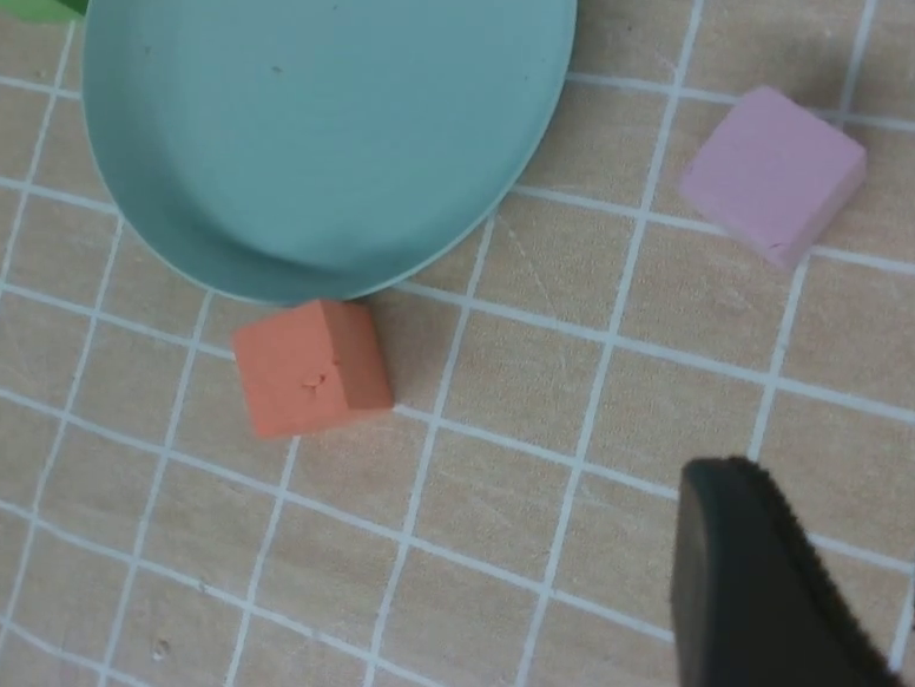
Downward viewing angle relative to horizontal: 69 degrees
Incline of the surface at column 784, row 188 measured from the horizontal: 2 degrees
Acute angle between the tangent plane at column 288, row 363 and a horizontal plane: 3 degrees
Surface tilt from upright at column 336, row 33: 89 degrees
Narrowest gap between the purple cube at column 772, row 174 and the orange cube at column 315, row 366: 10.9 cm
